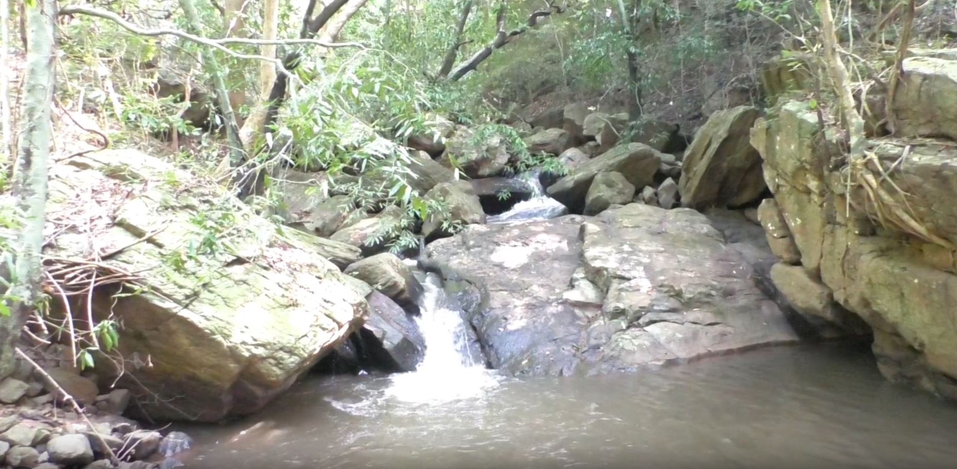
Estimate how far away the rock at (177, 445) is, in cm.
582.0
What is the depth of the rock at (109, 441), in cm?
516.8
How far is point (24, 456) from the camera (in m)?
4.715
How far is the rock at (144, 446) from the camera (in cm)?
551.2
